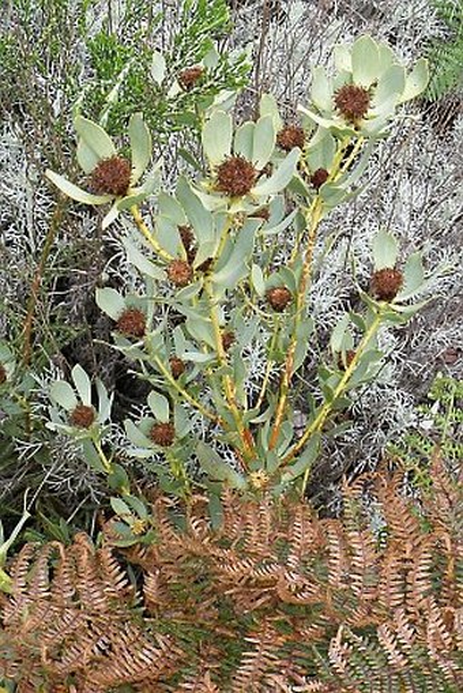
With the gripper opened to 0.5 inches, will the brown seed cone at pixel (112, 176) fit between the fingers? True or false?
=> false
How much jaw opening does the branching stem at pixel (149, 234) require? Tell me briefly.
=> Roughly 0.2 inches.
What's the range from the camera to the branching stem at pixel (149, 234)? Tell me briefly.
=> Roughly 41.1 inches.
